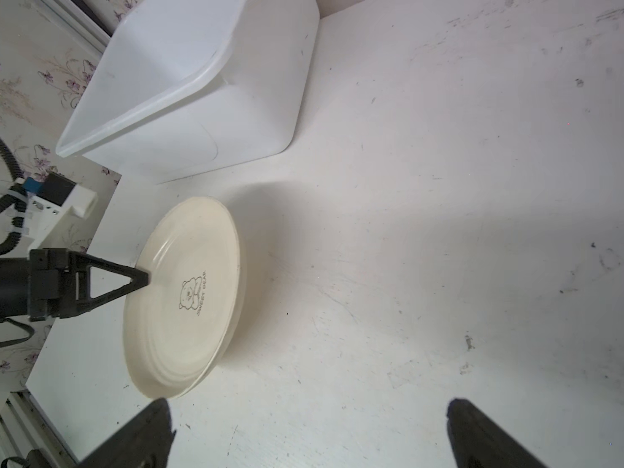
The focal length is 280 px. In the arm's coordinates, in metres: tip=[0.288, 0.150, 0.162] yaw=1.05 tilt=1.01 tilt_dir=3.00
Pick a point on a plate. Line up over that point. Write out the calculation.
Plate: at (182, 313)
Going straight down, the gripper lands at: (409, 404)
Offset right in the image ≈ -0.245 m
Offset up in the image ≈ 0.085 m
Image right, in the arm's axes = (cos(yaw), sin(yaw)) = (cos(1.05), sin(1.05)) = (0.498, 0.867)
Image up, in the arm's axes = (-sin(yaw), cos(yaw)) = (-0.867, 0.498)
Move = offset right * image right + offset up * image up = -0.245 * (0.498, 0.867) + 0.085 * (-0.867, 0.498) = (-0.196, -0.170) m
Goal = tip + move = (0.288, 0.150) + (-0.196, -0.170) = (0.092, -0.020) m
Length of the move = sqrt((-0.196)^2 + (-0.170)^2) = 0.259 m
Lined up already (within 0.02 m)? 0.259 >= 0.02, so no
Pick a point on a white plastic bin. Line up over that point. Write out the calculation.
White plastic bin: at (190, 102)
Going straight down, the gripper lands at: (409, 404)
Offset right in the image ≈ -0.174 m
Offset up in the image ≈ 0.284 m
Image right, in the arm's axes = (cos(yaw), sin(yaw)) = (cos(1.05), sin(1.05)) = (0.498, 0.867)
Image up, in the arm's axes = (-sin(yaw), cos(yaw)) = (-0.867, 0.498)
Move = offset right * image right + offset up * image up = -0.174 * (0.498, 0.867) + 0.284 * (-0.867, 0.498) = (-0.333, -0.009) m
Goal = tip + move = (0.288, 0.150) + (-0.333, -0.009) = (-0.045, 0.141) m
Length of the move = sqrt((-0.333)^2 + (-0.009)^2) = 0.333 m
Lined up already (within 0.02 m)? 0.333 >= 0.02, so no
